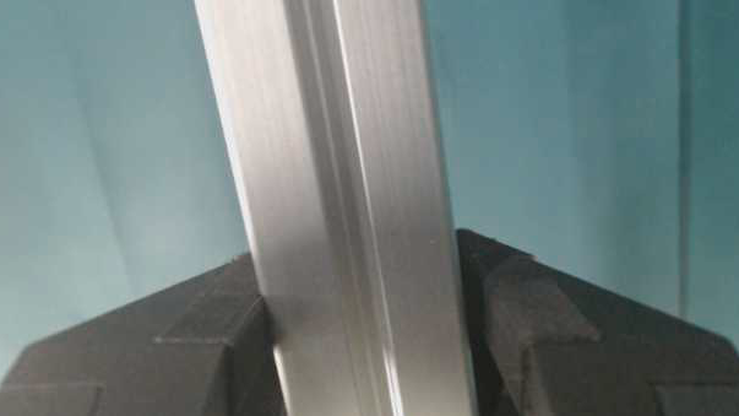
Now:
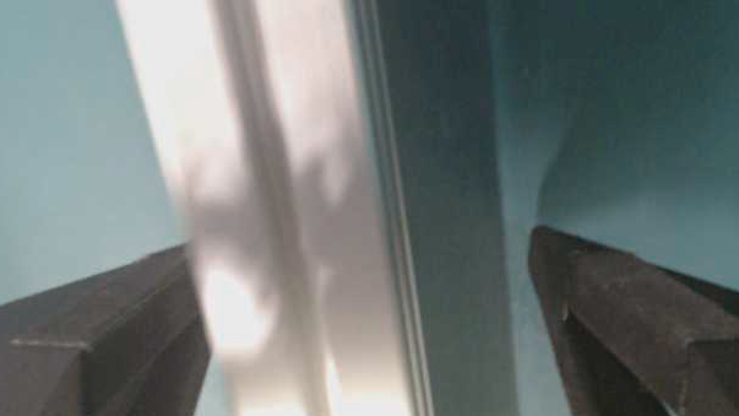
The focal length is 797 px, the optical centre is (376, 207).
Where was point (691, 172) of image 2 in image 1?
[505, 4]
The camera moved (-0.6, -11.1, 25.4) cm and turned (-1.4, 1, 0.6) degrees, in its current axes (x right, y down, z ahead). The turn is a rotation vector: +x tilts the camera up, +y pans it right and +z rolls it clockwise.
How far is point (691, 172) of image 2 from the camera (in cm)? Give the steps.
Match in image 1: (505, 4)
Lens distortion: small
Without the rotation = (505, 4) rotated by (1.4, -1, -0.6) degrees = (489, -18)
Disparity in x = 489 - 691 = -202 px
Pixels from centre = 489 - 376 = 113 px
Depth = (focal length · move right - pixels from centre · move ahead) / disparity = (797 · (-0.6) - 113 · 25.4) / (-202) = (-478.2 - 2870.2) / (-202) = -3348.4 / (-202) = 16.6 cm
